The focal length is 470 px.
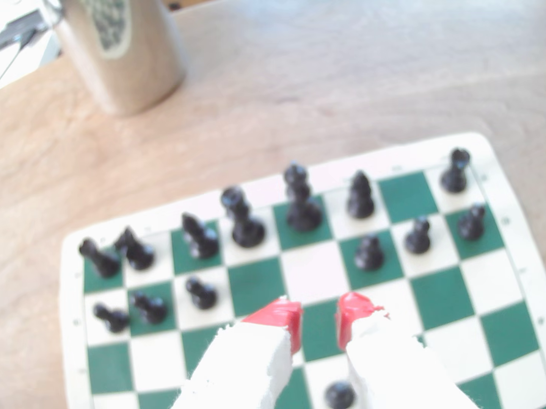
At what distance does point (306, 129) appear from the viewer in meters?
0.359

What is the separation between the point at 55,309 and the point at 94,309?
64 millimetres

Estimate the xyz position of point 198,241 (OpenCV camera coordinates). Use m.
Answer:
(-0.049, 0.024, 0.304)

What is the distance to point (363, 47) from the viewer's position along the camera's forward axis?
400 millimetres

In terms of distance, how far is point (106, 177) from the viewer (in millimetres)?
369

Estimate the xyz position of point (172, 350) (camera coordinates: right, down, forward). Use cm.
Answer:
(-6.6, 9.5, 28.5)

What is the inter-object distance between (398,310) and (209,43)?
310 millimetres

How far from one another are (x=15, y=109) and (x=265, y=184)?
1.080 ft

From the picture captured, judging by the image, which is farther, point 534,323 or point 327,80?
point 327,80

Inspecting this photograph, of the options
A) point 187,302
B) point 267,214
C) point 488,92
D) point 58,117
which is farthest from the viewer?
point 58,117

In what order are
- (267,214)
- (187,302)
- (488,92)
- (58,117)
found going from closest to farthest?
(187,302)
(267,214)
(488,92)
(58,117)

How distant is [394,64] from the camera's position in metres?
0.384

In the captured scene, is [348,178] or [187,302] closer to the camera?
[187,302]

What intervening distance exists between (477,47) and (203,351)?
13.97 inches

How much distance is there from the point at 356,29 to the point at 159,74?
7.43 inches

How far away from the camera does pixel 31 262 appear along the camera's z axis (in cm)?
33.9

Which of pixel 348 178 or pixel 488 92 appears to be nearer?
pixel 348 178

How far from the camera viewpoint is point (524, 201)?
29.8cm

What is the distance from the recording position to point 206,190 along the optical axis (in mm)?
345

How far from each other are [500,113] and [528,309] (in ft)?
0.552

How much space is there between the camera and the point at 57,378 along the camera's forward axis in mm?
285

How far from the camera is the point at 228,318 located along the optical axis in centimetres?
29.1

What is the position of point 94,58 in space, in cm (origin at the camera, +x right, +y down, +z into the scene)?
(-15.0, -12.2, 34.4)
